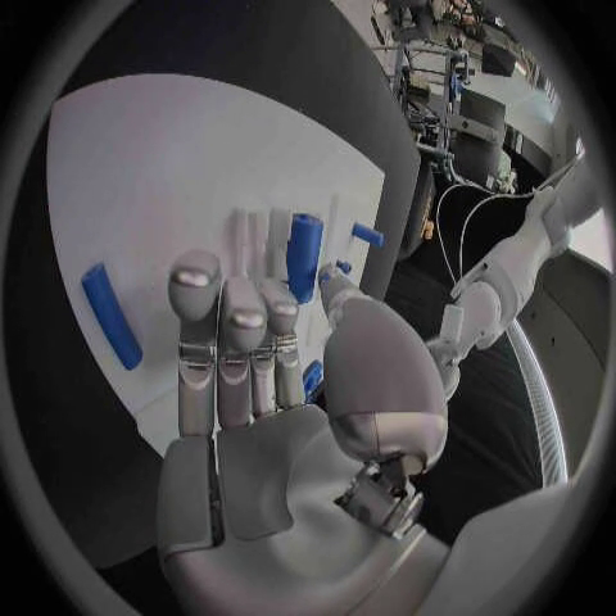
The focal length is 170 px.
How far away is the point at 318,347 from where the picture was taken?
0.298 m

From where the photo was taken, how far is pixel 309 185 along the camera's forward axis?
141mm

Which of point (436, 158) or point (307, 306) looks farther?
point (436, 158)

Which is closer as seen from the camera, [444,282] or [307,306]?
[307,306]

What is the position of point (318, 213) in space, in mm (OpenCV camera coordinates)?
(16, -75, 163)

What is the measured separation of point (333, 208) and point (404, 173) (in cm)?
33.7

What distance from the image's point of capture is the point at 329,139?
5.28 inches

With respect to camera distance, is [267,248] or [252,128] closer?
[252,128]

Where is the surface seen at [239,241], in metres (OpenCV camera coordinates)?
(-0.045, -0.037, 0.115)

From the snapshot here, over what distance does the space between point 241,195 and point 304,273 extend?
0.227ft

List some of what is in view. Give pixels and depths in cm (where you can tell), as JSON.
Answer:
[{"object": "blue peg", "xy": [112, 315]}, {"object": "blue cylinder", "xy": [304, 254], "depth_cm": 13.4}, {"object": "board", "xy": [143, 168]}]

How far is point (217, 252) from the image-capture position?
0.347ft

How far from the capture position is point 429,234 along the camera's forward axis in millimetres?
1696

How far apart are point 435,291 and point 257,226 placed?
2.603 meters

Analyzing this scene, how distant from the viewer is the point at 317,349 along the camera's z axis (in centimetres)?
29.9

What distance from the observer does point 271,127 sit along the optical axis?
3.73 inches

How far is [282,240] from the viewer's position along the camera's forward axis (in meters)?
0.144

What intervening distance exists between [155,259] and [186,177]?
4.1 cm
